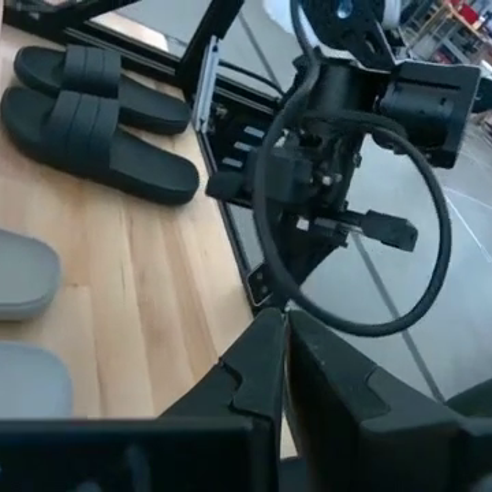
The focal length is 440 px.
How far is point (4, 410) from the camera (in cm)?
29.7
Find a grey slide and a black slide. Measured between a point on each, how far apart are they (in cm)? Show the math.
Grey slide: at (19, 271), depth ~ 35.9 cm
Black slide: at (81, 69), depth ~ 52.2 cm
Gap in the image plane ~ 23.3 cm
Depth gap = 52.2 - 35.9 = 16.3 cm
Total distance = sqrt(gap in the image plane**2 + depth gap**2) = sqrt(23.3**2 + 16.3**2) = 28.4 cm
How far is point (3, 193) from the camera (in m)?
0.416
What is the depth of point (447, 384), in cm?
221.6
